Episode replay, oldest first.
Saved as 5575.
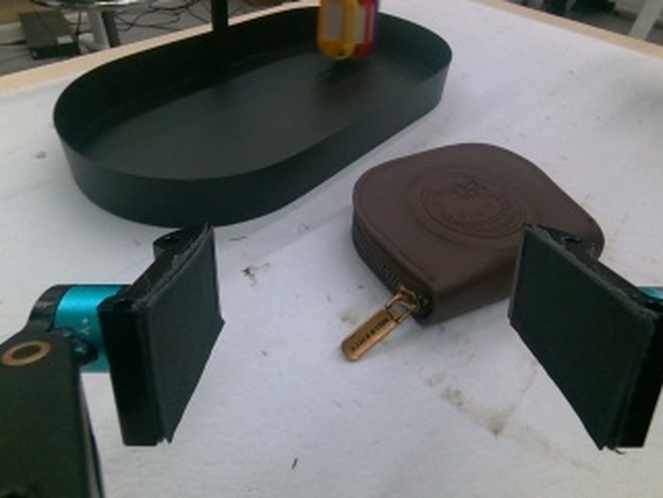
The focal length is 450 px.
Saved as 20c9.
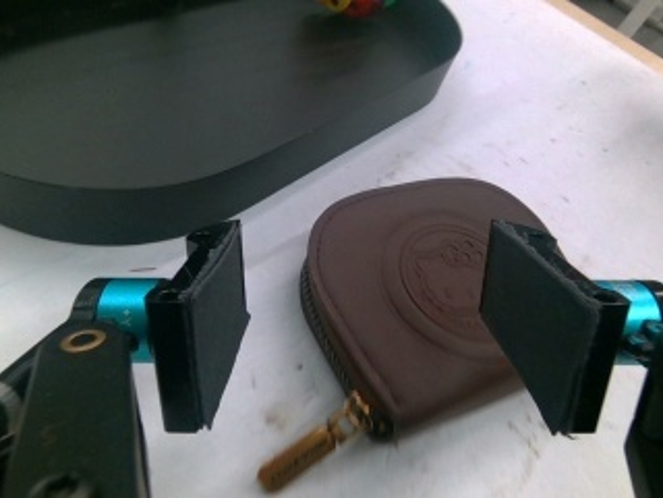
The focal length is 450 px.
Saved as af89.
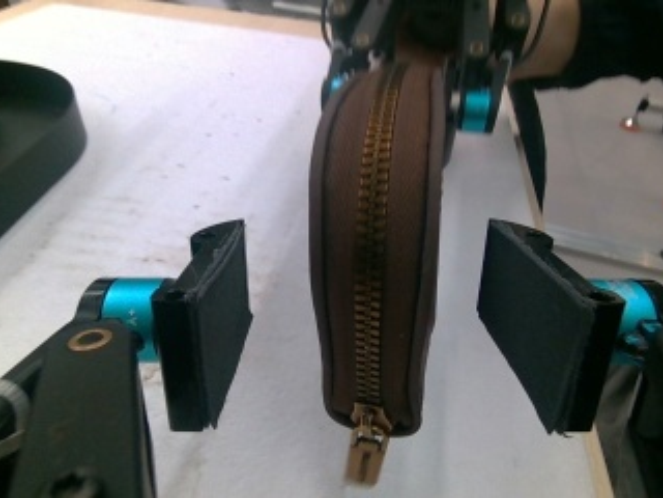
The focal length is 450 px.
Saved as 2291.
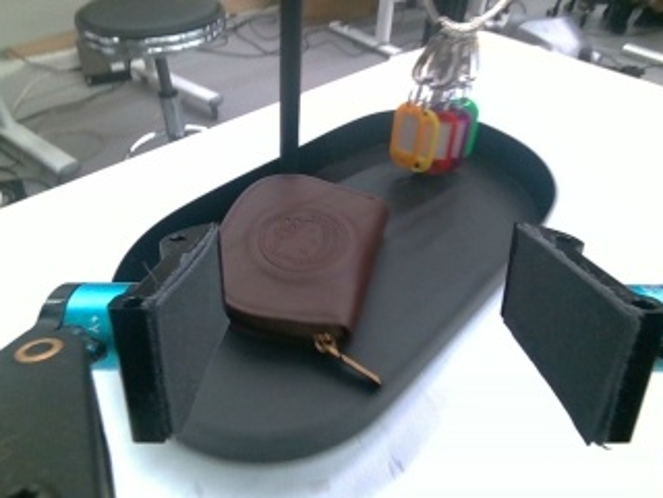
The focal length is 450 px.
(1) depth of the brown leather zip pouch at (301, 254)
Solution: I'd estimate 23.5 cm.
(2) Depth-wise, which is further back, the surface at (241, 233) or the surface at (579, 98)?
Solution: The surface at (579, 98) lies farther out.
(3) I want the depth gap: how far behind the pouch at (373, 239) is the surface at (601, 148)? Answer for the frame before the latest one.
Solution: Just about 166.0 cm.
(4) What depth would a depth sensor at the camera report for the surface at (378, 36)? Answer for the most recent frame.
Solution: Roughly 218.3 cm.
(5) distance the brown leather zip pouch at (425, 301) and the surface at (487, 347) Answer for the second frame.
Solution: Around 2.4 cm.
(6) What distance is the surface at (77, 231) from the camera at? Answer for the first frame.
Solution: Roughly 21.8 cm from the viewpoint.
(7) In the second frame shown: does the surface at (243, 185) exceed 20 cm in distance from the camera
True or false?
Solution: False
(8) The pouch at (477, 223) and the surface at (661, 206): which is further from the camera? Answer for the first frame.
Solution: The surface at (661, 206) sits farther back.
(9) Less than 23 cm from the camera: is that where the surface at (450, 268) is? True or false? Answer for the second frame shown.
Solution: True
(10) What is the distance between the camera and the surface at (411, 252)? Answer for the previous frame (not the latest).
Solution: It's about 9.6 cm away.
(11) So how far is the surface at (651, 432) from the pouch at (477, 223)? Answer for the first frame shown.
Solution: About 10.3 cm apart.
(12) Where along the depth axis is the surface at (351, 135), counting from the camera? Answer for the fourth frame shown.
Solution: 33.5 cm, roughly.
